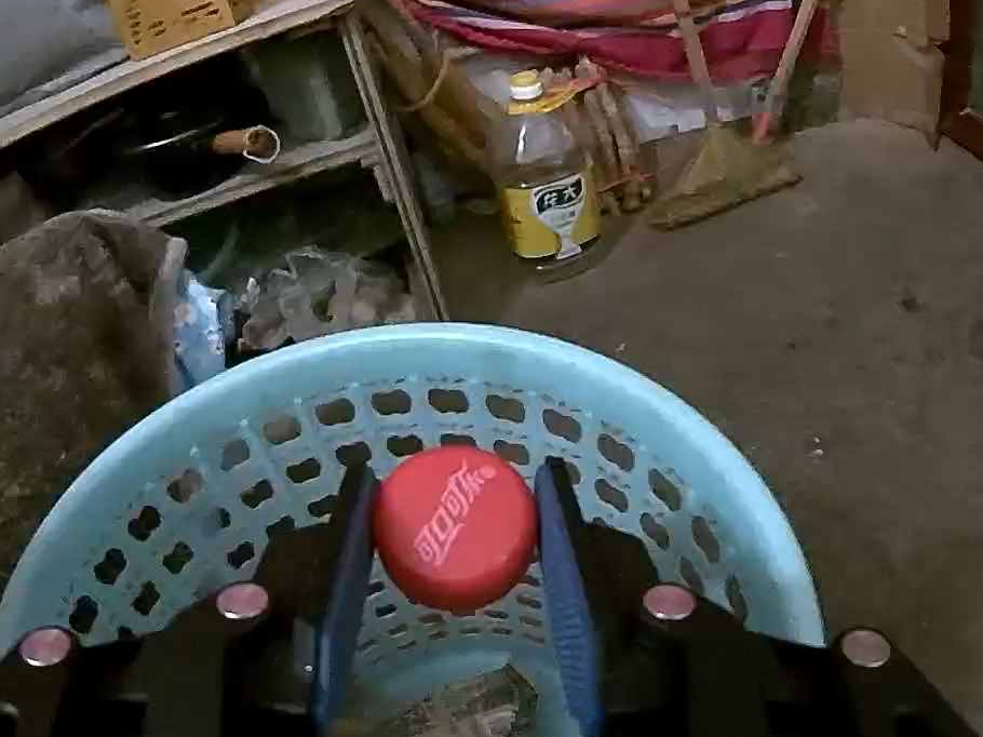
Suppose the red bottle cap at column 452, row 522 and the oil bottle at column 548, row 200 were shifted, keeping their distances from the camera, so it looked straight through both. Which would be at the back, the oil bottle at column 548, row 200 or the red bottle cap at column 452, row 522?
the oil bottle
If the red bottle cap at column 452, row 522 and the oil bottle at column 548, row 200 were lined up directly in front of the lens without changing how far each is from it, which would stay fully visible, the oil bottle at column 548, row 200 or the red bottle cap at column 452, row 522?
the red bottle cap
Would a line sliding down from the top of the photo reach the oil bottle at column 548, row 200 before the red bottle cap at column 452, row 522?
yes
